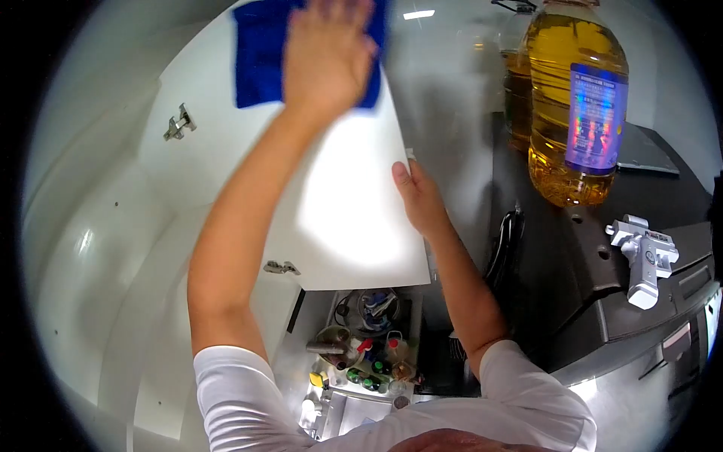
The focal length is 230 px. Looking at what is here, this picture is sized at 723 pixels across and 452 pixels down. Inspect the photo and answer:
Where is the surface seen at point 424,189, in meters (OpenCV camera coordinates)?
(0.075, -0.060, 0.354)

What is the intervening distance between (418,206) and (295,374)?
1201 millimetres

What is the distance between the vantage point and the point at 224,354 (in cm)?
16.8

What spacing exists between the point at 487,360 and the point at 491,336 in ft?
0.213

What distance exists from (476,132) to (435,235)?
0.459 metres

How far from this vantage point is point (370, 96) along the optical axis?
0.830 feet

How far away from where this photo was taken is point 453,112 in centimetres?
59.1

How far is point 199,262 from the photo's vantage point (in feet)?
0.619

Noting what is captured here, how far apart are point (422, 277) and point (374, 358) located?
838 millimetres

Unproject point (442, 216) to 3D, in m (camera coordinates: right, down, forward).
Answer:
(0.104, -0.018, 0.362)

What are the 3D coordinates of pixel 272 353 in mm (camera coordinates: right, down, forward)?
(-291, 353, 531)

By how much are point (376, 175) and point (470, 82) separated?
1.432ft

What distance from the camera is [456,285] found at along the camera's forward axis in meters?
0.367

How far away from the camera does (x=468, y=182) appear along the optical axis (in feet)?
2.563

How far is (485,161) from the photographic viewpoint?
0.697 metres

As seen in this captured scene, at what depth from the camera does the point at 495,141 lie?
2.086ft

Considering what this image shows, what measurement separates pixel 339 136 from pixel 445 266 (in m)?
0.268

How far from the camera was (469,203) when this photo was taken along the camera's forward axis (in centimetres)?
84.8
